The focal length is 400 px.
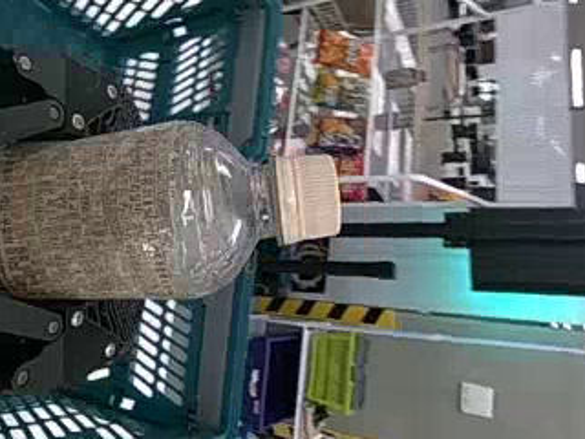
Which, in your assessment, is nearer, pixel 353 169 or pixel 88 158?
pixel 88 158

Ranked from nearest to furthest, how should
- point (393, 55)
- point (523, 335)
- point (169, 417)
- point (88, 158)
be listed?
point (88, 158) → point (169, 417) → point (393, 55) → point (523, 335)

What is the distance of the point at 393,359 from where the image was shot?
1.92 metres

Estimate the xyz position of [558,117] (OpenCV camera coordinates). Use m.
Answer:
(0.793, -0.303, 1.179)

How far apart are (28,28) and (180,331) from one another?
1.203 ft

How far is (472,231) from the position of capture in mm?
1188

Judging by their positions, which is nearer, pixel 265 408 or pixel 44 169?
pixel 44 169

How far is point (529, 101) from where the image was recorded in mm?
1225

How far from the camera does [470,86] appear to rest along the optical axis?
20.777 feet

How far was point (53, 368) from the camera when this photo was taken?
0.13 metres

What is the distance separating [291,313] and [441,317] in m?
0.77

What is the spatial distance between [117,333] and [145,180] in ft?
0.24

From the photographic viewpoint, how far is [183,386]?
1.176ft

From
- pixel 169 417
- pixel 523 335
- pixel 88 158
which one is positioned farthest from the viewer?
pixel 523 335

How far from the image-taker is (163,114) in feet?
1.46

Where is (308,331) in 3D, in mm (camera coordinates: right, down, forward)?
(69, 510, 1805)

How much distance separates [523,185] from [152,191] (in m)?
1.29

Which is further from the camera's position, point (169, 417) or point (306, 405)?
point (306, 405)

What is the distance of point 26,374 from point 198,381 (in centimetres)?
24.7

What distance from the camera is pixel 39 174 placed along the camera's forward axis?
134 mm

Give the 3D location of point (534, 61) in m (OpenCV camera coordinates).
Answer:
(0.761, -0.498, 1.242)

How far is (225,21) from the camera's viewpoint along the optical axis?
1.387 feet
